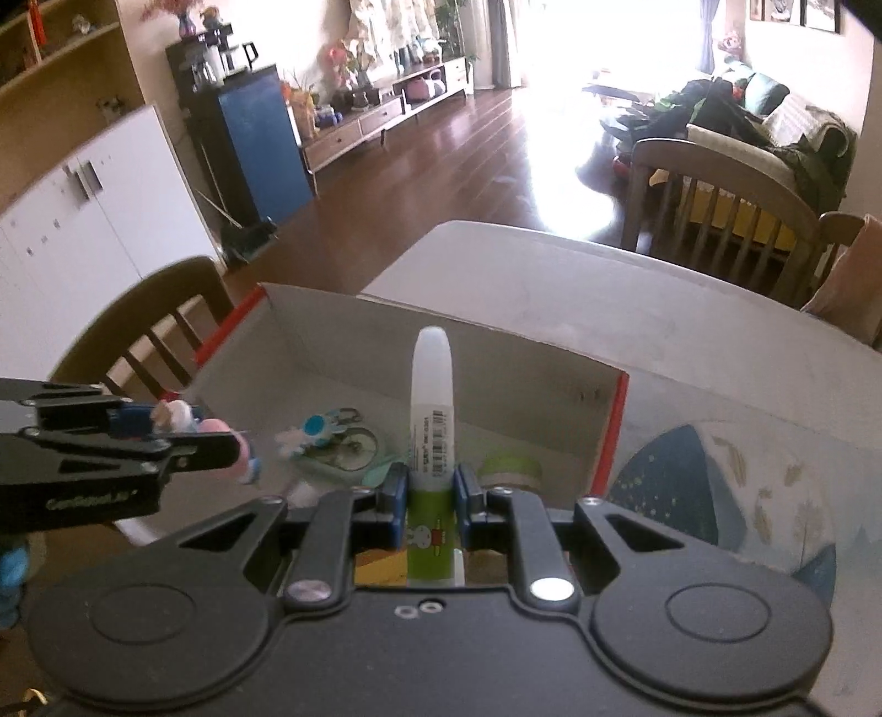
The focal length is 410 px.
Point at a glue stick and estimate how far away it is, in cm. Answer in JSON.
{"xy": [430, 499], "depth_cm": 12.5}
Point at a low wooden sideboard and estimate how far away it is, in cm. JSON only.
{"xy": [362, 125], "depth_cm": 233.0}
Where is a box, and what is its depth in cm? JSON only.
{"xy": [295, 354], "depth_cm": 36.8}
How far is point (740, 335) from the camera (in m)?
0.357
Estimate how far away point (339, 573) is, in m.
0.061
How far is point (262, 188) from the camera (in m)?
1.819
